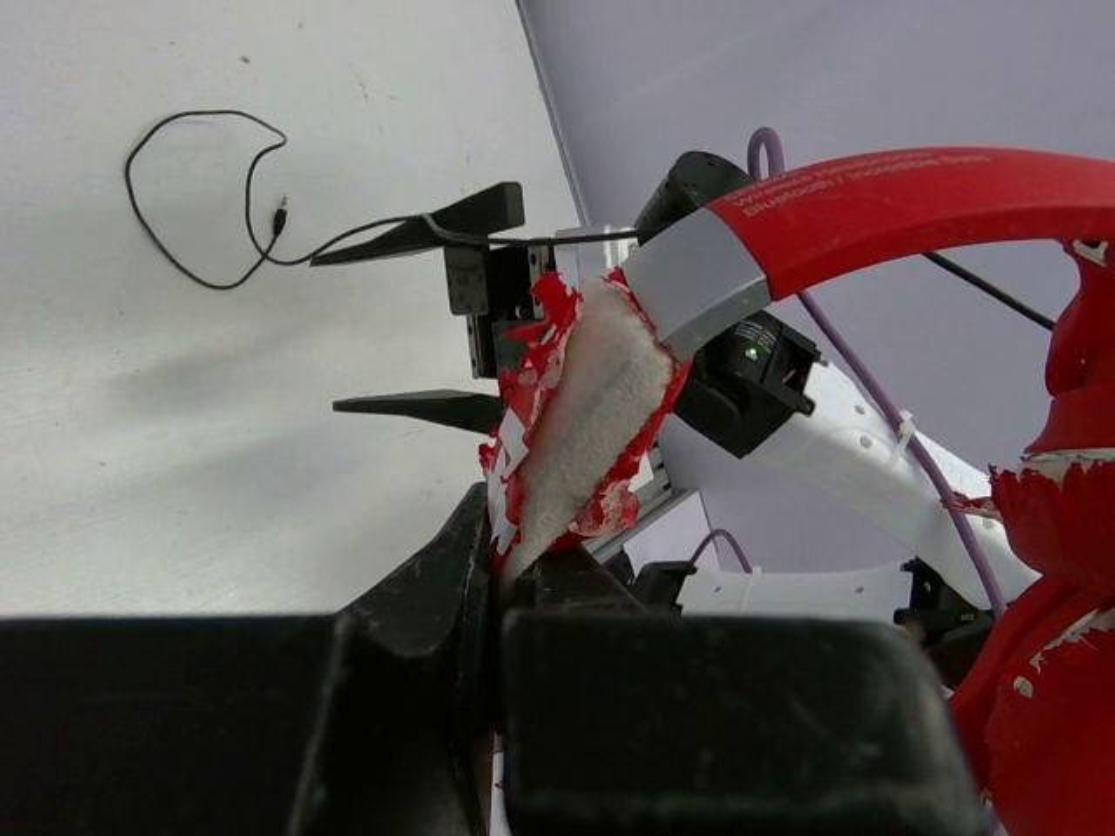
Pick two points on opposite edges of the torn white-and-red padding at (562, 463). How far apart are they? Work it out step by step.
True size: about 4.2 cm
Edge pixels: (527, 566), (625, 281)
Apparent size = sqrt((625 - 527)^2 + (566 - 281)^2) = 301 px
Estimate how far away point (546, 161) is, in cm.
81.4
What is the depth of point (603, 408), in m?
0.086
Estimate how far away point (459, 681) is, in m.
0.073
